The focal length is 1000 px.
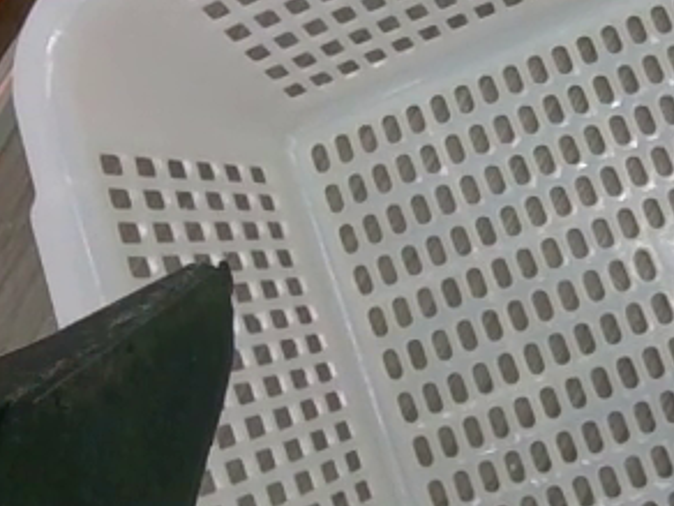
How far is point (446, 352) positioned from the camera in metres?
0.355

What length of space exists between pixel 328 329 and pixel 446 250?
49 mm

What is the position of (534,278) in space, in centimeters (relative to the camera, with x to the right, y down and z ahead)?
(6.9, 0.9, 34.3)

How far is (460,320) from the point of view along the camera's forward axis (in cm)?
35.0

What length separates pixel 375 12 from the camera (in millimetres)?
326

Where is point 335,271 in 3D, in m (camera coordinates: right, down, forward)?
(0.001, 0.006, 0.366)

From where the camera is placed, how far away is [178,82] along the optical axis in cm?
32.0

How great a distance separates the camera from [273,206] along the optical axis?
362 millimetres

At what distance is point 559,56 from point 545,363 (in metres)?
0.110

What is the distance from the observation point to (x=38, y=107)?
291 millimetres

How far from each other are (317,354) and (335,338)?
13mm

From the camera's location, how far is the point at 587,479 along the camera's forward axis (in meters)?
0.338

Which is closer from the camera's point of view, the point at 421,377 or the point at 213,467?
the point at 213,467

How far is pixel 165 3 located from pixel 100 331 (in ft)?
0.630

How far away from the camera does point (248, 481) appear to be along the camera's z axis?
0.980 ft

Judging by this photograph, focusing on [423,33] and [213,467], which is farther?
[423,33]

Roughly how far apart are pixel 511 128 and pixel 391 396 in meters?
0.103

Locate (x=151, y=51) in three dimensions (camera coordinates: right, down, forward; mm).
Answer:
(-53, -60, 307)

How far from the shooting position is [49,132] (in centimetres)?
29.0

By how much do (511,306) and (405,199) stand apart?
2.11 inches
